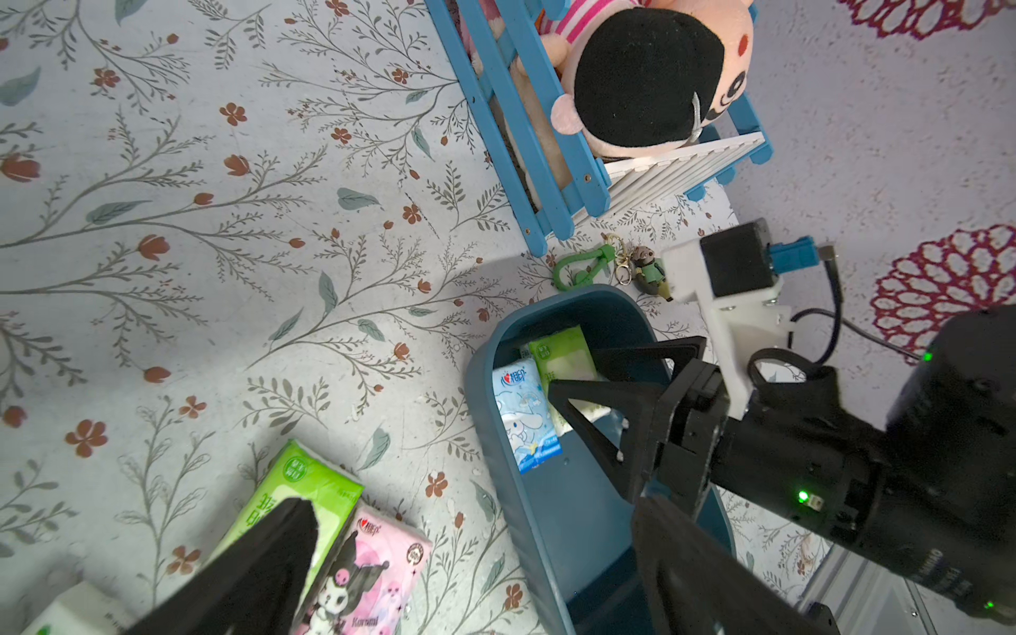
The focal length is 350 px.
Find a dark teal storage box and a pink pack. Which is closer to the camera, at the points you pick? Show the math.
Dark teal storage box: pixel (566, 512), depth ≈ 29.5 cm
Pink pack: pixel (382, 556), depth ≈ 21.0 cm
Comparison: 21.0 < 29.5
Closer: pink pack
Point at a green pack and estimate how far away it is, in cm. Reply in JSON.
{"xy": [301, 477], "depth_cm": 20.3}
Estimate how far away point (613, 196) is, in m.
0.329
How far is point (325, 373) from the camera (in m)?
0.250
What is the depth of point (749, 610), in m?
0.062
